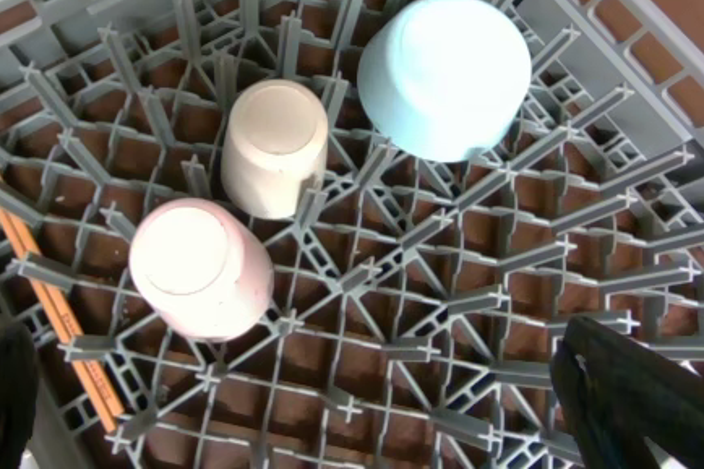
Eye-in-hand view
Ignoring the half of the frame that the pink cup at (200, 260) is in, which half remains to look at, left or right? right
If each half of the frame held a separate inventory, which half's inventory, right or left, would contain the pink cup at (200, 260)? left
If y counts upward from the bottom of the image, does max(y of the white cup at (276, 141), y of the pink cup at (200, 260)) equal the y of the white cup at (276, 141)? yes
